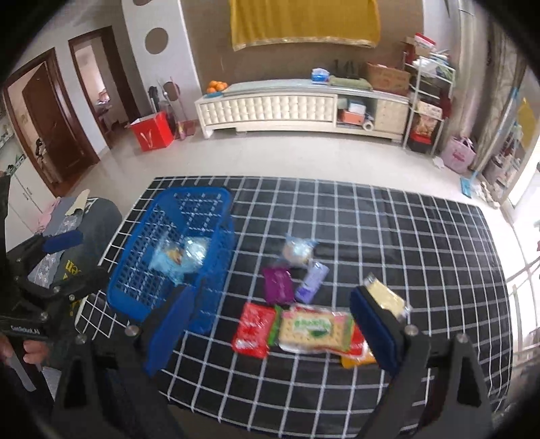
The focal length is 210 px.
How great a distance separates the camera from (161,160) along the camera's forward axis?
1595 millimetres

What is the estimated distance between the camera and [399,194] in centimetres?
47.5

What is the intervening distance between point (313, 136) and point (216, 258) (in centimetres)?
148.2

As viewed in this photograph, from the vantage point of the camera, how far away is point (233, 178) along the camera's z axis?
573mm

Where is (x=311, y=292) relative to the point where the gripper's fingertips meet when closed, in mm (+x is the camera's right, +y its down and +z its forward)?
(67, 69, 207)

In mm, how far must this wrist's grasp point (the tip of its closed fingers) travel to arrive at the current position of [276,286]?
241

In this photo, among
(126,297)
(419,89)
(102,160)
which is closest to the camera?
(126,297)

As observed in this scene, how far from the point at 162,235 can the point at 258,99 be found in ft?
4.567

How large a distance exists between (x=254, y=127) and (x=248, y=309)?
1.551m

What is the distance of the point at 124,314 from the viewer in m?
0.226

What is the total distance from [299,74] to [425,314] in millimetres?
1834

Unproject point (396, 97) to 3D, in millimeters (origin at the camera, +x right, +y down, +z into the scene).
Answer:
(931, -976, 1082)

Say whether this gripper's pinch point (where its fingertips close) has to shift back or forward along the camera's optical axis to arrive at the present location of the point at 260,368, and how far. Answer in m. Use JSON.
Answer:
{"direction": "forward", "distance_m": 0.152}

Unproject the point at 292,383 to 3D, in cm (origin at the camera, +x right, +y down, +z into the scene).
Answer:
(3.4, 24.3, 26.0)

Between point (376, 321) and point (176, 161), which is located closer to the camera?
point (376, 321)

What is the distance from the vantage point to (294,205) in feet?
1.591

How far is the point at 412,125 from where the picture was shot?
1177 millimetres

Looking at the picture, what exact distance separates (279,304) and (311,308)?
5.7 cm

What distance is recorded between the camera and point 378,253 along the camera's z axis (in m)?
0.383

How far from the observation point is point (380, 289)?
0.323 m

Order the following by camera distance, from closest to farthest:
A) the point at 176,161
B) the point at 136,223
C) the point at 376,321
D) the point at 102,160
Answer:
the point at 376,321 < the point at 136,223 < the point at 176,161 < the point at 102,160

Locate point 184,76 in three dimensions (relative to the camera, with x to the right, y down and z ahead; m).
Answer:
(-0.840, -1.487, 1.464)

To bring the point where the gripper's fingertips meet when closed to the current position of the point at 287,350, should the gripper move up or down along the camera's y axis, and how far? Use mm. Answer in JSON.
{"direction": "down", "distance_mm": 160}

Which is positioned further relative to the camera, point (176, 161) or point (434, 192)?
point (176, 161)

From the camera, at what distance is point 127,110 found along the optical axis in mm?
2490

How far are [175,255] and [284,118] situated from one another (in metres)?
1.438

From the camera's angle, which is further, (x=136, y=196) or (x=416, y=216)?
(x=136, y=196)
